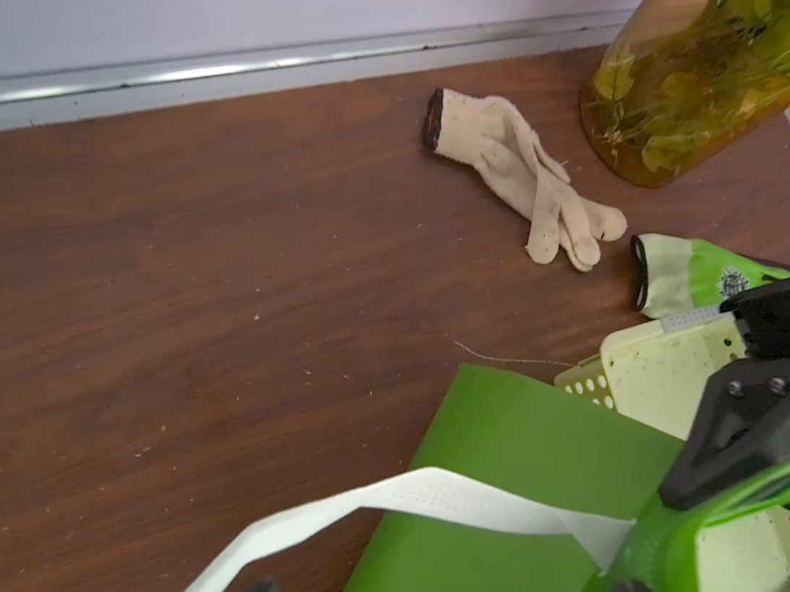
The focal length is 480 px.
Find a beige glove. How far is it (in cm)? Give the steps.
Pixel: (517, 176)
Edges: (433, 93), (599, 259)
Apparent size = sqrt((599 - 433)^2 + (259 - 93)^2) = 235 px
Actual size: about 21.6 cm
Depth = focal length * actual size / apparent size = 480 * 21.6 / 235 = 44.1 cm
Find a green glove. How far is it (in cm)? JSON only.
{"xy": [691, 281], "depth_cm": 49.0}
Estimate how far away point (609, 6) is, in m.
0.566
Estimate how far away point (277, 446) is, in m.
0.342
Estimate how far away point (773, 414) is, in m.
0.184
